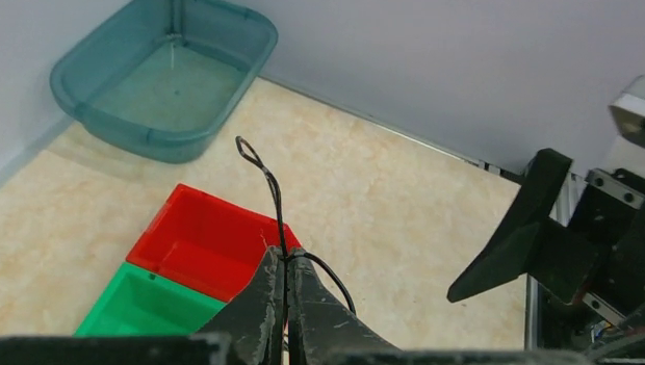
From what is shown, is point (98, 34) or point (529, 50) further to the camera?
point (529, 50)

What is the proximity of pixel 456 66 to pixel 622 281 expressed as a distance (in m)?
0.544

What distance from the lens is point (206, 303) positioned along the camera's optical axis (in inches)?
17.20

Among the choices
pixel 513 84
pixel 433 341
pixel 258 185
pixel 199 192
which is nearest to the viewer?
pixel 199 192

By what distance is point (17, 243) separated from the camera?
50.6cm

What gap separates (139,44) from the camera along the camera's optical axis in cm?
76.8

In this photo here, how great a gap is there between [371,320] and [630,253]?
321 mm

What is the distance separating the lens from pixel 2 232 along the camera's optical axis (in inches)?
20.07

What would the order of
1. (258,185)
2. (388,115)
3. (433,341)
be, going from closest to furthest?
(433,341) → (258,185) → (388,115)

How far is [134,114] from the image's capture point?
2.250 ft

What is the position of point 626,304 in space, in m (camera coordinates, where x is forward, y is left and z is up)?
(0.297, -0.193, -0.078)

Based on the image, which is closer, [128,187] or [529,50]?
[128,187]

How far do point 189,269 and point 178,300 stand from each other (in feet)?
0.320

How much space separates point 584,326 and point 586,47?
0.403 metres

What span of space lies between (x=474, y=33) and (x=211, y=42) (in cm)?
45.8

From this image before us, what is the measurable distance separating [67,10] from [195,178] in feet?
0.942

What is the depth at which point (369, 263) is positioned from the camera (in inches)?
24.22

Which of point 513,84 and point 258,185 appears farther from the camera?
point 513,84

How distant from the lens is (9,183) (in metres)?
0.556

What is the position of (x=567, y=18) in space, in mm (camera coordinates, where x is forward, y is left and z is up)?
(683, -351, 236)

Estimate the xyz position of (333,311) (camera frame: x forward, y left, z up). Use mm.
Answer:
(96, -2, -28)

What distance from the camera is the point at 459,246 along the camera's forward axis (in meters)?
0.674

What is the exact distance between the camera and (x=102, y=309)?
0.408m
